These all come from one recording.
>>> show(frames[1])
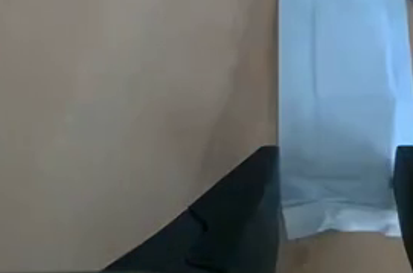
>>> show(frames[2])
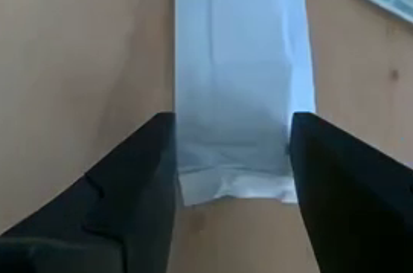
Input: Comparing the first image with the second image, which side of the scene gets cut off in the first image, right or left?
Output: Right
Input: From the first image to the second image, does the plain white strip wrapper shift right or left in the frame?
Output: Left
